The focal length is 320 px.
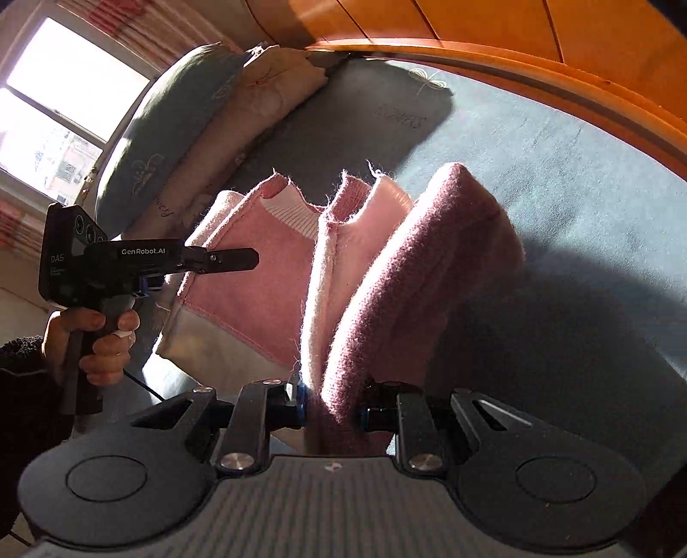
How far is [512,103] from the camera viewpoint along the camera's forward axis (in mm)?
363

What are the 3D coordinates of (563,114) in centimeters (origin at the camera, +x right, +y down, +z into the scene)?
(31.4, -24.6, 30.4)

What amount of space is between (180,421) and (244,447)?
0.020m

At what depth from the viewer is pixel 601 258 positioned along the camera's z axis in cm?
23.6

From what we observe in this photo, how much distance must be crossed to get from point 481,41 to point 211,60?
2.167 feet

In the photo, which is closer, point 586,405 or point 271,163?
point 586,405

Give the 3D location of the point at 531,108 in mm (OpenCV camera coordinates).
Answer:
(283, -266, 340)

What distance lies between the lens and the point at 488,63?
1.128 ft

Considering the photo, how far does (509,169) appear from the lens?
33.7 centimetres

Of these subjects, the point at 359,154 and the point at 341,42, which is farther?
the point at 341,42

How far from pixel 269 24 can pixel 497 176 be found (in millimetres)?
1133

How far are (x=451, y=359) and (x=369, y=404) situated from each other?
241mm

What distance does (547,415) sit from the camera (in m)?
0.226

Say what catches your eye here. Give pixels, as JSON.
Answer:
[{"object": "sweater", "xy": [258, 275]}]

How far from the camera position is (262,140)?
0.833 meters

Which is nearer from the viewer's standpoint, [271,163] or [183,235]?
[271,163]

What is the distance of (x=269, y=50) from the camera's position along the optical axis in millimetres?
757

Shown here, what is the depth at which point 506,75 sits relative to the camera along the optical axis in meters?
0.356
